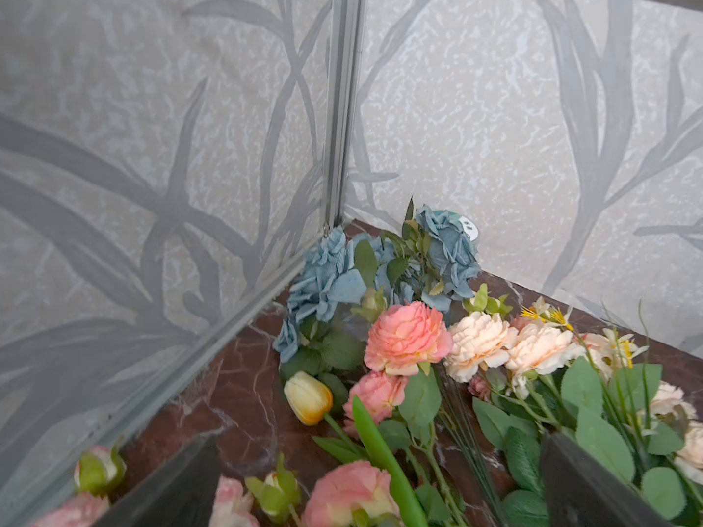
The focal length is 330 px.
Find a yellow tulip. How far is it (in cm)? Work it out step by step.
Location: (307, 393)
Opposite edges: (289, 379), (325, 415)
Size in the image = sqrt((325 - 289)**2 + (415 - 379)**2) = 51 px
Physical size ~ 4.2 cm
Distance = focal length * physical size / size in the image = 330 * 4.2 / 51 = 27.2 cm
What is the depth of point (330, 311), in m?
0.30
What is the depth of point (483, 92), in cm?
44.2
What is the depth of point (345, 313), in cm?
33.6
